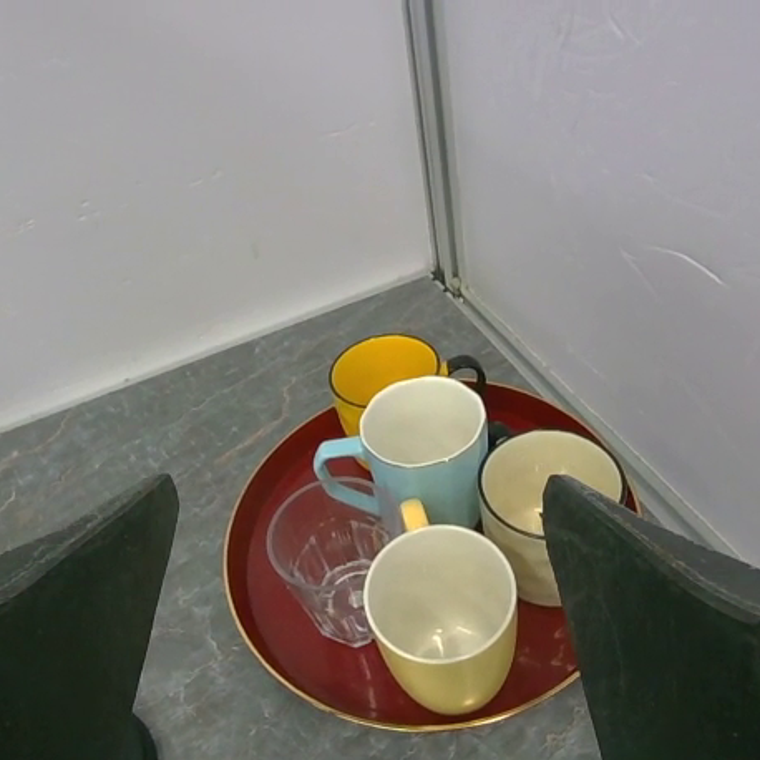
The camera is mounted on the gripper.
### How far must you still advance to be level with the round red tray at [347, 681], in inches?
2.0

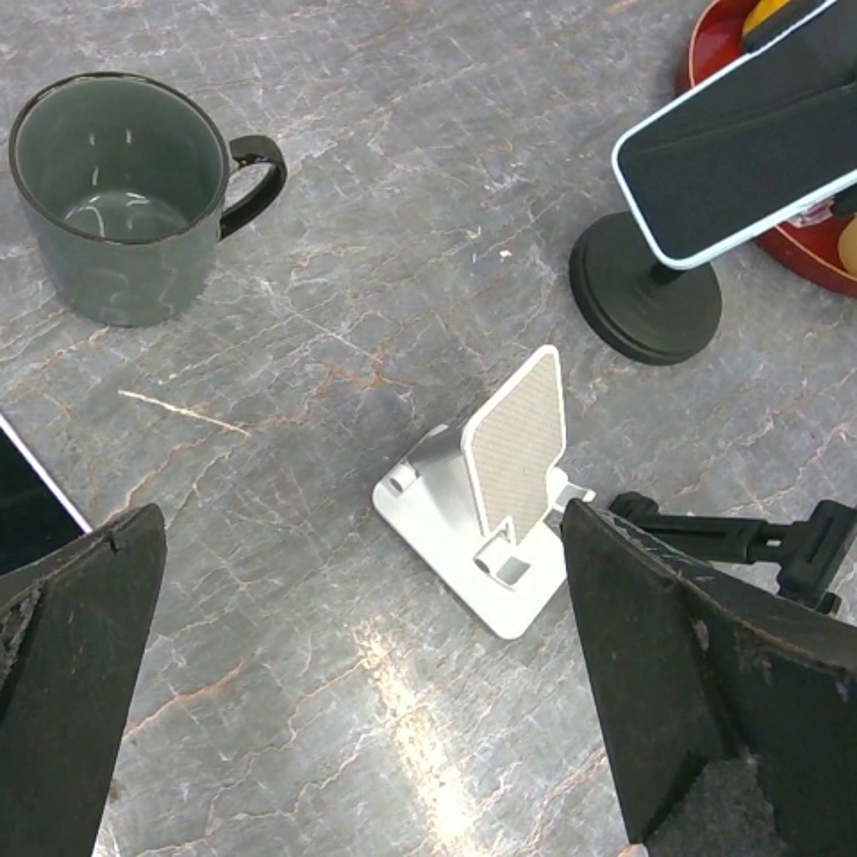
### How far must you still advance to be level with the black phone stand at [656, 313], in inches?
10.5

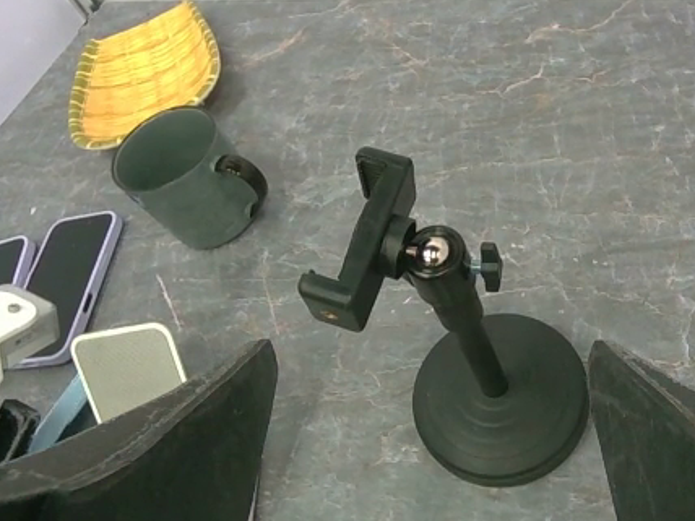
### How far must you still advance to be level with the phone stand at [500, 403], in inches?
4.2

